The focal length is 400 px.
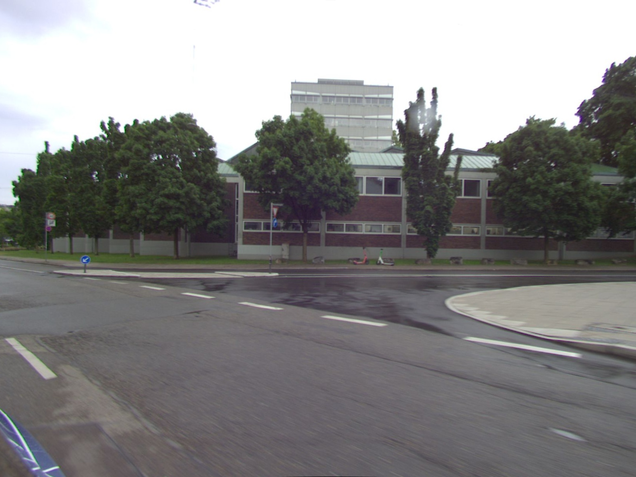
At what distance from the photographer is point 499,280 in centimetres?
2005

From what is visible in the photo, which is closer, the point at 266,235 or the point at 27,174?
the point at 266,235

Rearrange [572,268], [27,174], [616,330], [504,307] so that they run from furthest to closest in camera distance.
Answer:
[27,174]
[572,268]
[504,307]
[616,330]

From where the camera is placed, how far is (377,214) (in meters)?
34.5

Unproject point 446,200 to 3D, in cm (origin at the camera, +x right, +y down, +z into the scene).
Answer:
(941, -268, 2851)

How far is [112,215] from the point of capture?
131 feet

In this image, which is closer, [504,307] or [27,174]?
[504,307]

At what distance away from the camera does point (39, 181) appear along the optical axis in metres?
61.9

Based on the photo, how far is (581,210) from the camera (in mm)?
26931

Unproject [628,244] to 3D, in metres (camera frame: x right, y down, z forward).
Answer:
(28.09, 0.50, 34.79)

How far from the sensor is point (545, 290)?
51.0ft

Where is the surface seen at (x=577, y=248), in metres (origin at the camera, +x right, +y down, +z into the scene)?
(23.25, 0.87, 34.58)

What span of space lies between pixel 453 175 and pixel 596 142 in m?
10.6

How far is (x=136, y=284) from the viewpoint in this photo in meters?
19.5

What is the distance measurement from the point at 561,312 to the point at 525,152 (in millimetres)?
21903

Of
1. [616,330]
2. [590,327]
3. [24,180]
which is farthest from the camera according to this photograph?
[24,180]

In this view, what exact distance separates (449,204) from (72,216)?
50148mm

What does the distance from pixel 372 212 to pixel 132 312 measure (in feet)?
84.4

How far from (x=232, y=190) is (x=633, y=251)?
126 feet

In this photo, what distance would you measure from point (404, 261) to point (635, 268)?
16.6m

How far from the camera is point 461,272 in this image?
26091 millimetres

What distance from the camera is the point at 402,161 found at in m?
32.0
